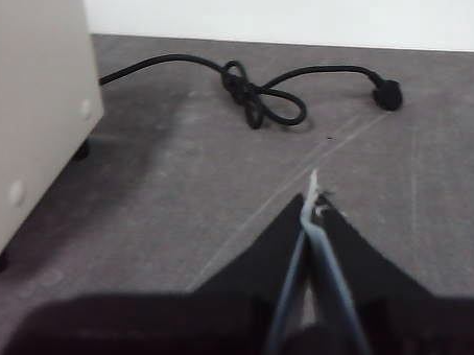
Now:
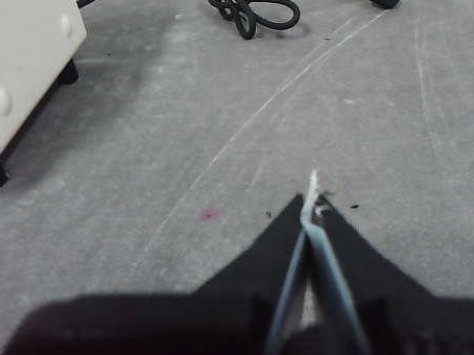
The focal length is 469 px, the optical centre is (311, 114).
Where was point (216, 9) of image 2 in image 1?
[228, 93]
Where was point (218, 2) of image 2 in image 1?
[231, 88]
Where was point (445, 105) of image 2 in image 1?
[433, 230]
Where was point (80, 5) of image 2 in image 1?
[102, 83]
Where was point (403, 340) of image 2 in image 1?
on the gripper
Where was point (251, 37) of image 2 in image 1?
[257, 127]
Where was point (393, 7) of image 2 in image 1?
[395, 110]
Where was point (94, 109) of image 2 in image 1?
[99, 192]
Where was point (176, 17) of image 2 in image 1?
[190, 94]
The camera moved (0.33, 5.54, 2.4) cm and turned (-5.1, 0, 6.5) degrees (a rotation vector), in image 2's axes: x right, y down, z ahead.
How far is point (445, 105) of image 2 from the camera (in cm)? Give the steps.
Same point in image 1: (433, 230)
Lens distortion: small
With the camera's turn undone = (433, 230) rotated by (5.1, 0, -6.5) degrees = (441, 172)
Parallax in y = 172 - 105 = 67 px
Pixels from centre = 172 - 114 = 58 px
Depth = (focal length · move down - pixels from centre · move ahead) / parallax = (469 · 5.54 - 58 · 2.4) / 67 = (2598.26 - 139.2) / 67 = 2459.06 / 67 = 36.7 cm
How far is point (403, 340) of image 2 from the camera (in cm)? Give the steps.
Same point in image 1: it moves with the camera, so can't triangulate
Estimated depth ≈ 5.2 cm
